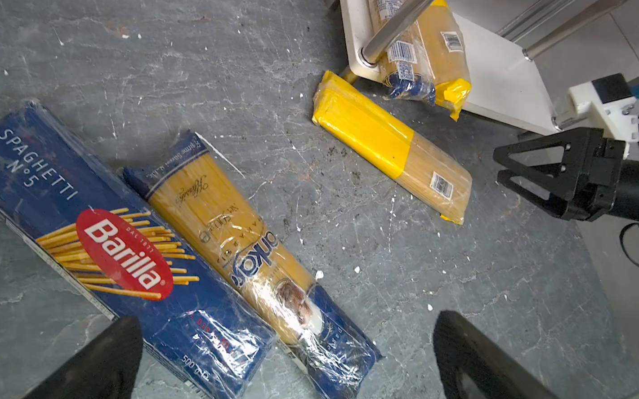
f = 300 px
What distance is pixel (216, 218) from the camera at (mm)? Approx. 265 mm.
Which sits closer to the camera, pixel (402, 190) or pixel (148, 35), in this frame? Pixel (148, 35).
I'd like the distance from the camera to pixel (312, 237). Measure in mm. Approx. 347 mm.
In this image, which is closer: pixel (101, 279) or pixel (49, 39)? Pixel (101, 279).
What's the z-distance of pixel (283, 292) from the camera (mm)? Approx. 279 mm.
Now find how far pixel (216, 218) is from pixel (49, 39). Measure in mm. Approx. 233 mm.
